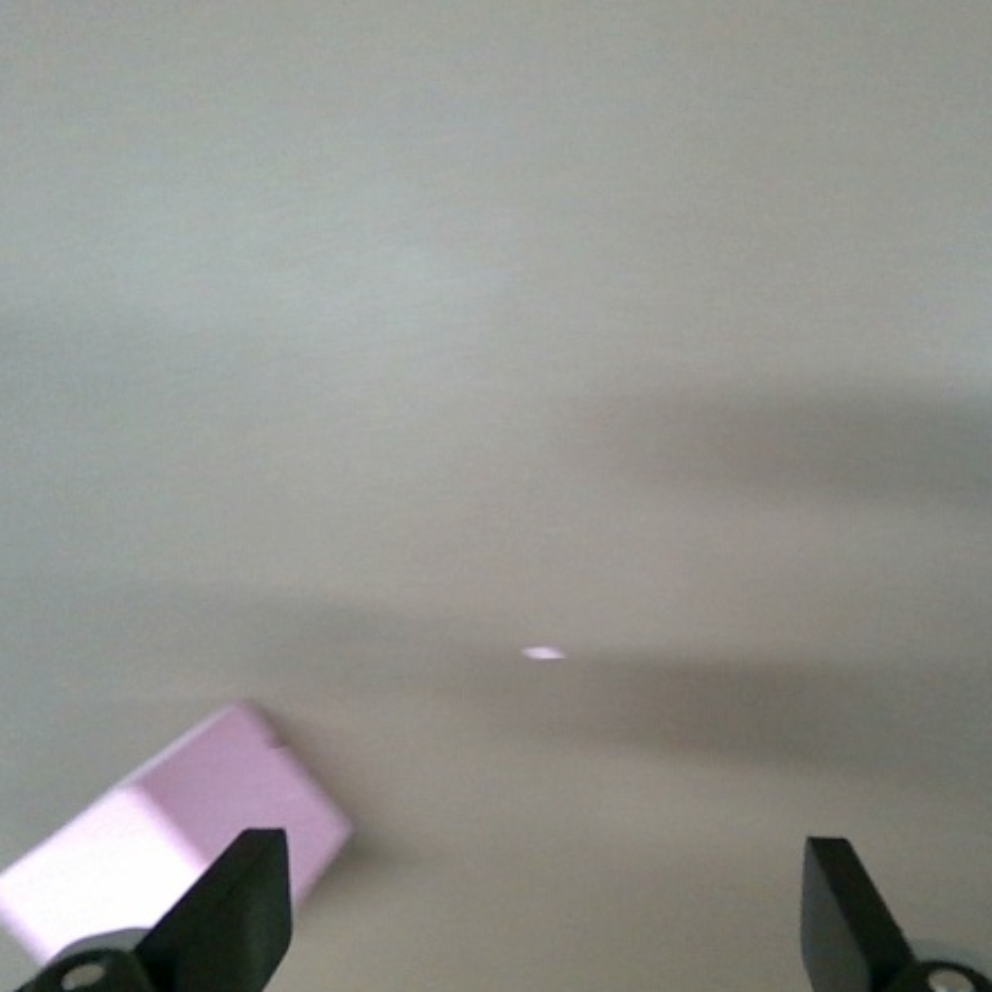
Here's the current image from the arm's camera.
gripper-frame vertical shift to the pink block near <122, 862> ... 2.7 centimeters down.
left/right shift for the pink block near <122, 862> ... 11.8 centimeters to the left.
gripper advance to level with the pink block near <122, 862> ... 6.5 centimeters.
